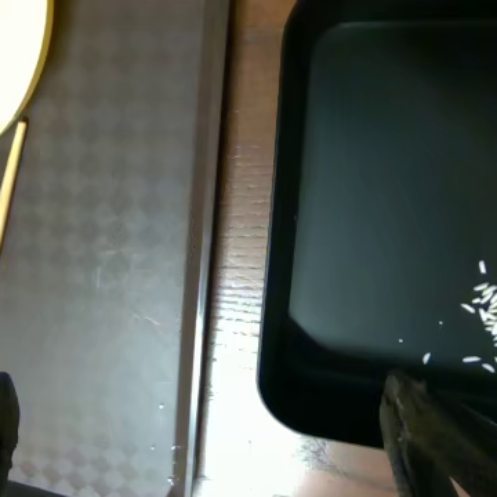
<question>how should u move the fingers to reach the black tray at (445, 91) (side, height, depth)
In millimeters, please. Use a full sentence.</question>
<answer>In the tool frame, the black tray at (445, 91) is offset from the fingertips by 107 millimetres to the right, 53 millimetres up and 127 millimetres forward.</answer>
